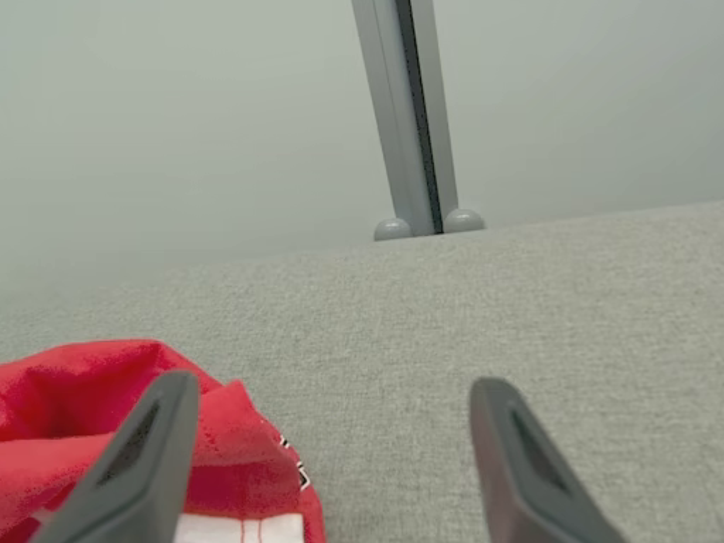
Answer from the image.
Work out how far pixel (x=30, y=127) is from pixel (x=84, y=540). Give it in cm.
Answer:
Around 75.1 centimeters, point to point.
For this image, determine the depth of pixel (x=103, y=241). Give it in cm.
Answer:
I'd say 78.6 centimeters.
What's the spatial distance between pixel (x=120, y=135) and pixel (x=723, y=119)? Give it in cm.
Answer:
Around 56.2 centimeters, point to point.
Camera distance of pixel (x=120, y=135)? Give it in cm.
Answer:
I'd estimate 71.8 centimeters.
Would you say pixel (x=212, y=331) sits under 19 centimeters away from the camera? Write 1 for yes and 0 for no.
Answer:
0
Which has more distance from the camera: pixel (x=723, y=119) or pixel (x=68, y=413)?
Answer:
I think pixel (x=723, y=119).
How much farther off is pixel (x=30, y=127) than pixel (x=84, y=540)? Give it in cm.
Answer:
About 65.8 centimeters further away.
